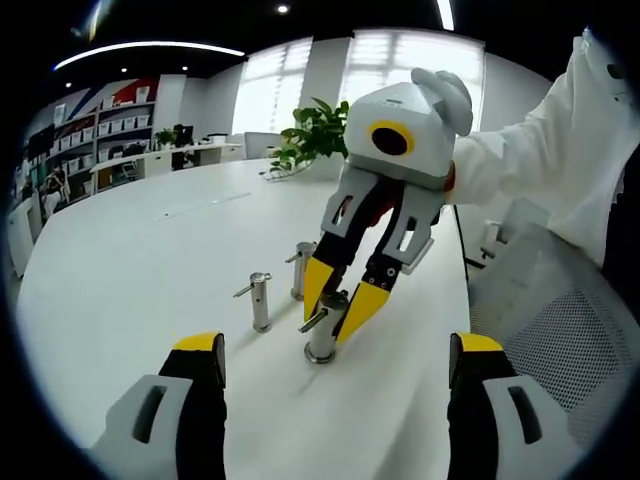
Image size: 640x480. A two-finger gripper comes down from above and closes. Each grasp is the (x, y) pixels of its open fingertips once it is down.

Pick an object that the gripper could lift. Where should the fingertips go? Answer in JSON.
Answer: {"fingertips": [[234, 328], [272, 287]]}

